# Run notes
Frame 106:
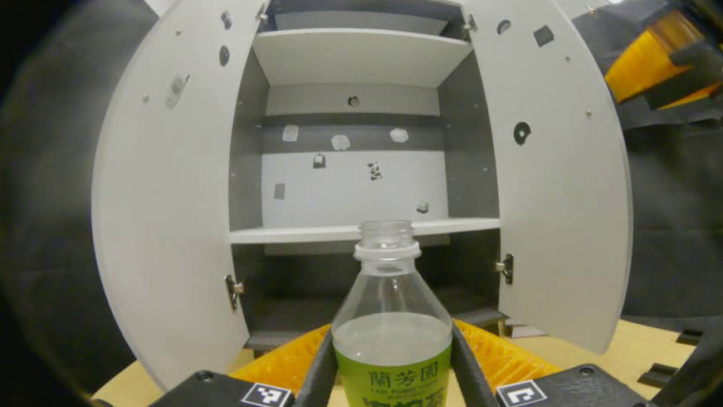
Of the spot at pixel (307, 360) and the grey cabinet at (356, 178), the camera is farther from the grey cabinet at (356, 178).
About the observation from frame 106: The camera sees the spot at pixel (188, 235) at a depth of 251 mm.
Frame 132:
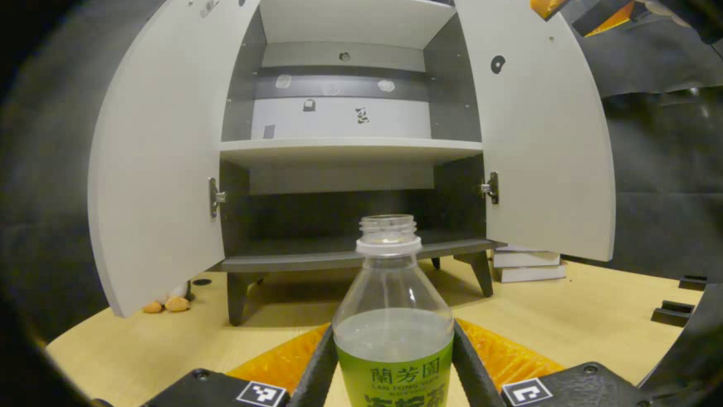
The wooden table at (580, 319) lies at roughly 288 mm from the camera.
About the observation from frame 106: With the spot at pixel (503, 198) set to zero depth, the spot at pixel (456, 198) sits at 220 mm.
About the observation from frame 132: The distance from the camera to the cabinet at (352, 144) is 390 mm.
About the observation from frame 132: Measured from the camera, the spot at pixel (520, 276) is 506 mm away.
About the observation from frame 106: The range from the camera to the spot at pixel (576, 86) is 212 mm.
